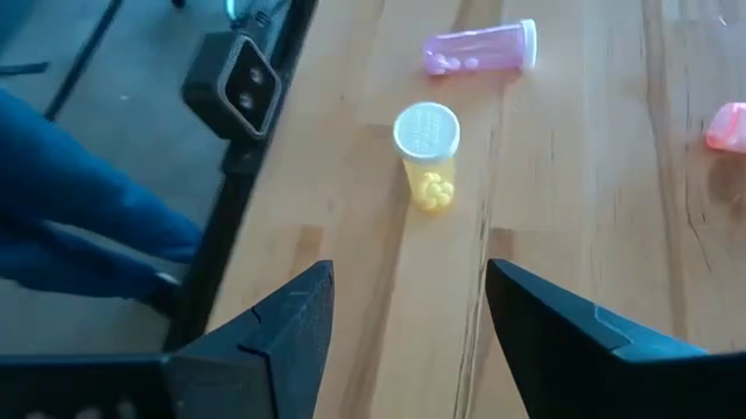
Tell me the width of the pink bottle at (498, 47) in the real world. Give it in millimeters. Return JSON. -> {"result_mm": 23}
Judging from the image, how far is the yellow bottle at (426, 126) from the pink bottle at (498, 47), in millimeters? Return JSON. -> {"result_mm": 104}
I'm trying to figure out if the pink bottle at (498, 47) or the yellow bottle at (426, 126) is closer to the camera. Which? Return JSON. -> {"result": "yellow bottle"}
